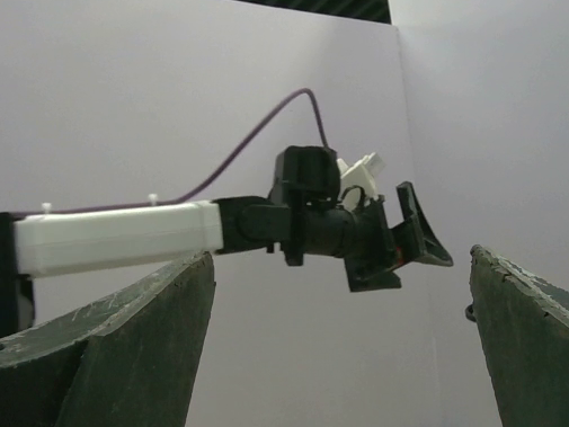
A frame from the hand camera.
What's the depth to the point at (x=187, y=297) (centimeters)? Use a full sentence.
The distance between the lens and the point at (x=187, y=297) is 12.9 centimeters.
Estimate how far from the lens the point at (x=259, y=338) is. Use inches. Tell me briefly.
The point at (x=259, y=338) sits 34.5 inches from the camera.
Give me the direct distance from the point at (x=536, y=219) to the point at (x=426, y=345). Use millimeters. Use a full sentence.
The estimated distance from the point at (x=426, y=345) to the point at (x=536, y=219) is 383 millimeters.
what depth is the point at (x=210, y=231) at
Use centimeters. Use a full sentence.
Measured from the camera, the point at (x=210, y=231) is 49.8 centimeters away.
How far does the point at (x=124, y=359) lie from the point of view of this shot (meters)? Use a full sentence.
Along the camera's viewing axis, the point at (x=124, y=359) is 0.096 meters out.
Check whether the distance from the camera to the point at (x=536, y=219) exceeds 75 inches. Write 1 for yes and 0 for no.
0
